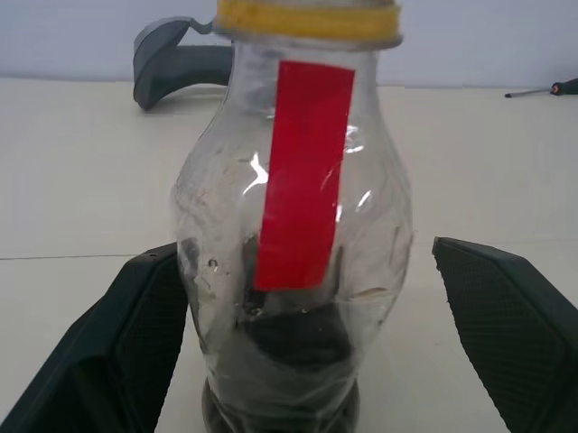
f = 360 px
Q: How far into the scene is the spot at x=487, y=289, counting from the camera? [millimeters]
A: Approximately 76 millimeters.
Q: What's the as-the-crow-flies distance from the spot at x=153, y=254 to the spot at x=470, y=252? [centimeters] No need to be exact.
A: Around 7 centimeters, point to point.
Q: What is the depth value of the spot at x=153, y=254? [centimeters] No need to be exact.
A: Its depth is about 8 centimeters.
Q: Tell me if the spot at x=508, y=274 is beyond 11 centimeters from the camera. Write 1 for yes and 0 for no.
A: 0
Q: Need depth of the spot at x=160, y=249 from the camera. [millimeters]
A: That's 83 millimeters.
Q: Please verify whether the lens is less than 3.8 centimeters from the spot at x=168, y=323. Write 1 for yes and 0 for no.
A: 0
